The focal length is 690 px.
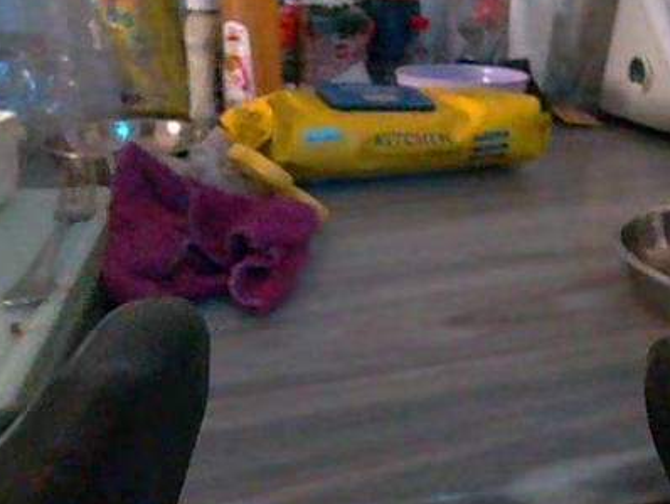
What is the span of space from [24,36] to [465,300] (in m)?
0.595

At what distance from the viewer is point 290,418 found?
10.37 inches

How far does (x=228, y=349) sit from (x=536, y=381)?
0.138 meters

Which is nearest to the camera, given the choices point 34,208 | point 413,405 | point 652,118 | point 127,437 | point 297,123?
point 127,437

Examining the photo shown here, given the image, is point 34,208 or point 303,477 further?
point 34,208

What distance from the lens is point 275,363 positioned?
0.985 feet

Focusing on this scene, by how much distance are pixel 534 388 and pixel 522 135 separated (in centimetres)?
31.7

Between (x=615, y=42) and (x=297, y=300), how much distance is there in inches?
22.75

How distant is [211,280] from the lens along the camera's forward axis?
1.167ft

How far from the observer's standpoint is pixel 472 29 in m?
0.814

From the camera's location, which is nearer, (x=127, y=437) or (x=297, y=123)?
(x=127, y=437)

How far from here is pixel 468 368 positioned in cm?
29.5

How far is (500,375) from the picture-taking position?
0.289 meters

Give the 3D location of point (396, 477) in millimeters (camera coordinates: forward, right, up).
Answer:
(231, 21, -79)

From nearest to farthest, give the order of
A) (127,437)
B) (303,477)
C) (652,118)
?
(127,437), (303,477), (652,118)

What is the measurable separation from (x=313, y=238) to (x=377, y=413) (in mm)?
192

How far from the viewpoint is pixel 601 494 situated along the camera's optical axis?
231 mm

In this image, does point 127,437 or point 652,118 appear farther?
point 652,118

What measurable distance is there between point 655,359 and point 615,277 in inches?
12.02

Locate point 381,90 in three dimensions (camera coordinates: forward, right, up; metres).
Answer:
(0.574, 0.039, 0.133)

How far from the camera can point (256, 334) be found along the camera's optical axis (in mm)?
325

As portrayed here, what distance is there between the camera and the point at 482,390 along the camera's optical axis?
0.916 ft

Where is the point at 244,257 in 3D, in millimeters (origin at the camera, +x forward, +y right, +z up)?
(361, -46, -3)
